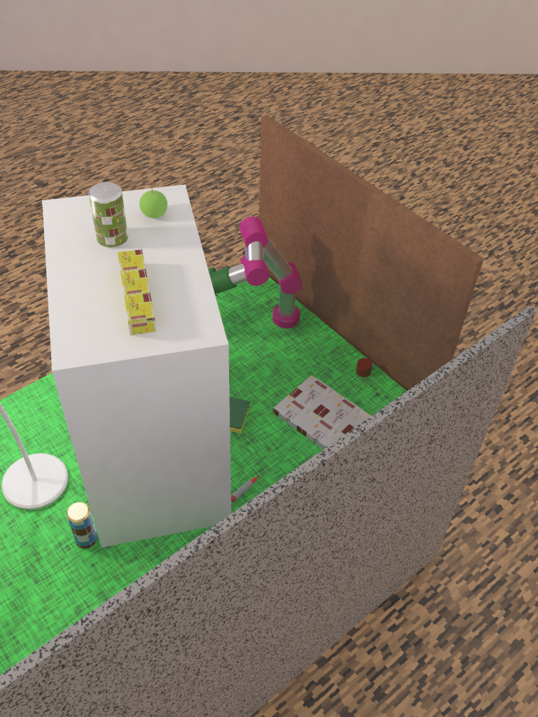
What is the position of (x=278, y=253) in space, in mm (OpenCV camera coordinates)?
(27, -299, 2143)

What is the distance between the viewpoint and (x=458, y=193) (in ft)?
12.80

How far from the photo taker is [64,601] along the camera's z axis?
173.4 centimetres

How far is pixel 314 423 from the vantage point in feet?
6.80

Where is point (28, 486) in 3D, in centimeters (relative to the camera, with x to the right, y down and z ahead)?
(-61.1, 32.4, 191.5)

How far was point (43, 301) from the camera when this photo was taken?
3.28 m

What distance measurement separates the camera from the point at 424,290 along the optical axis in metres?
1.94

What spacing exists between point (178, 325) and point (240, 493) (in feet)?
2.13

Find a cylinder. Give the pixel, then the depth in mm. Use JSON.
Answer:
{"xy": [363, 367], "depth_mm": 2193}

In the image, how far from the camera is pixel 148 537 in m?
1.84

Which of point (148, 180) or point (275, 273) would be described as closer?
point (275, 273)

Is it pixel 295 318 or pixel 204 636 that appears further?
pixel 295 318

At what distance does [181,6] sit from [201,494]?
354.9 centimetres

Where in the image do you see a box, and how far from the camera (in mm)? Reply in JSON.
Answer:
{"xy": [136, 293], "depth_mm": 1428}

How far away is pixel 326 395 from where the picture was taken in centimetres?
214.0

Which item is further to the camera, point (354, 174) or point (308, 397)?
point (308, 397)

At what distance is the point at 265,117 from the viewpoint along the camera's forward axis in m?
2.15

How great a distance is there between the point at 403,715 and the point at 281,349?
44.16 inches

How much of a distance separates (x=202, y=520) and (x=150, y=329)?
62.9 cm
